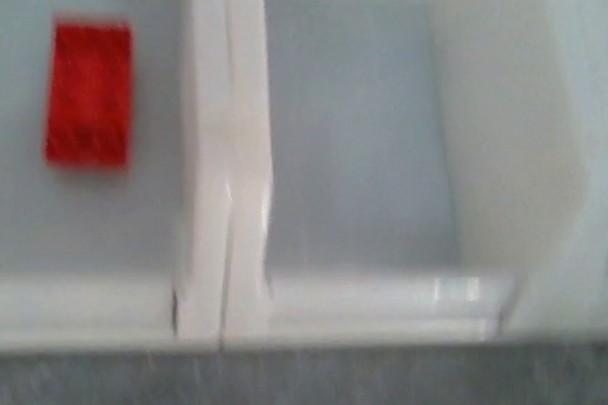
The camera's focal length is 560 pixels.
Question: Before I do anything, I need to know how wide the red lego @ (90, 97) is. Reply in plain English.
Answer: 32 mm or so.

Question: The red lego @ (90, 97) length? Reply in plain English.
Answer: About 60 mm, I think.

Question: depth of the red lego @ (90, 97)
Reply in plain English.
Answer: It's about 219 mm away.

